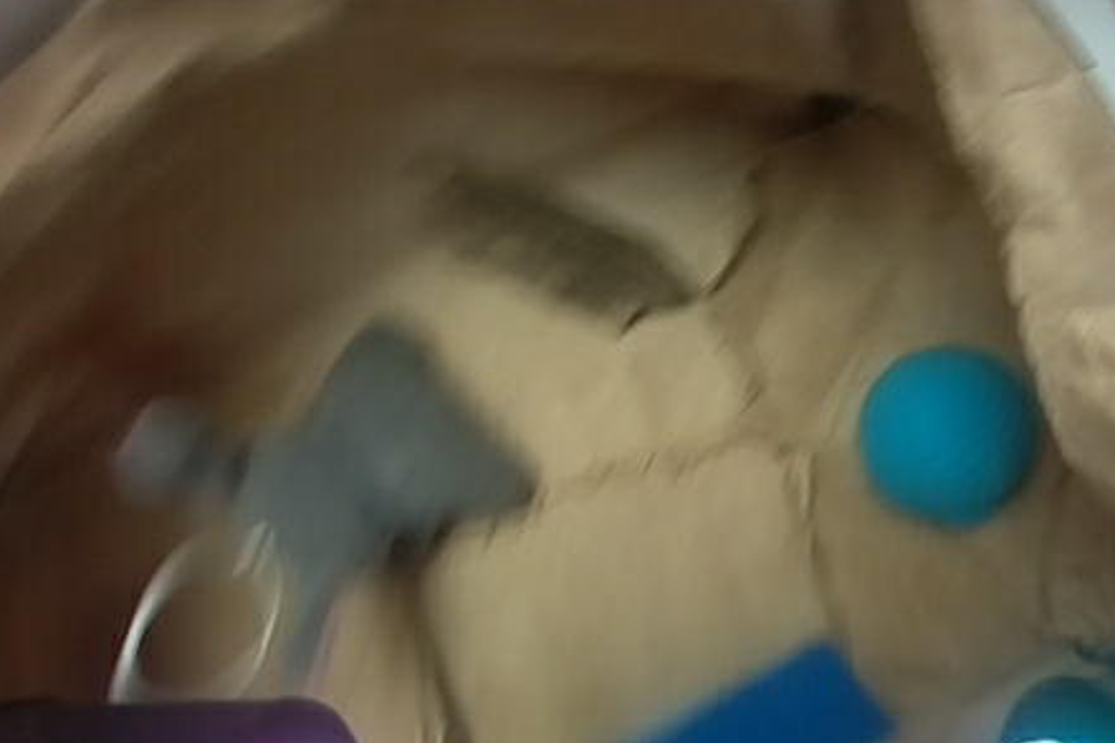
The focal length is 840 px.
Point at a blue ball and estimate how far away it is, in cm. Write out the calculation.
Pixel: (949, 435)
Endpoints: (859, 414), (1034, 458)
Span in pixels = sqrt((1034 - 859)^2 + (458 - 414)^2) = 180 px
True span: about 4.2 cm
Distance = focal length * true span / span in pixels = 840 * 4.2 / 180 = 19.6 cm
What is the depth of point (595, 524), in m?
0.220
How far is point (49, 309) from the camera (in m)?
0.183
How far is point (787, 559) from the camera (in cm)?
21.9
